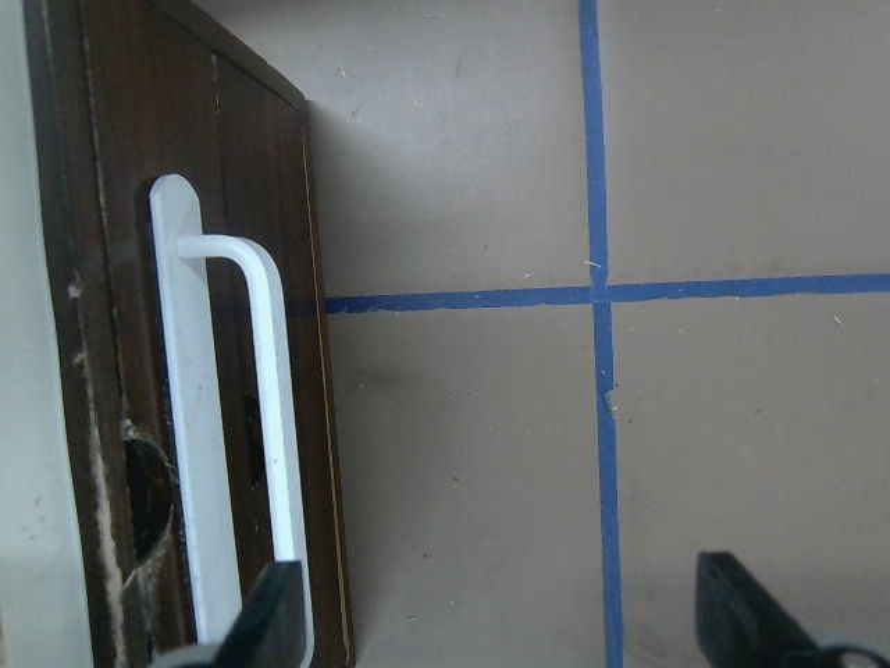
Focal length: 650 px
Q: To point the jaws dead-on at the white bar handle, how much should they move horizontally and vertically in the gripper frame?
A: Left: 3.9 inches, up: 3.2 inches
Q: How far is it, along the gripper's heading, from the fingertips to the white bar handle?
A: 2.3 inches
